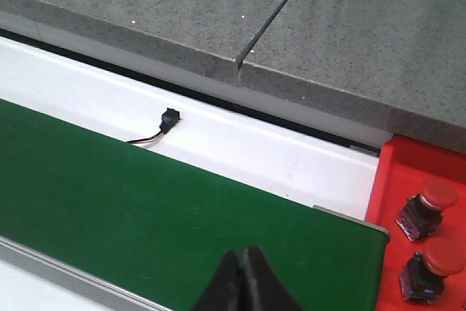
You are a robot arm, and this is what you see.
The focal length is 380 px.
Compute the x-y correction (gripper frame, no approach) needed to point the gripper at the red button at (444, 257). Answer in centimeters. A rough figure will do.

18 cm to the right, 12 cm down

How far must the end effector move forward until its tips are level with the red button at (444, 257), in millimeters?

roughly 202 mm

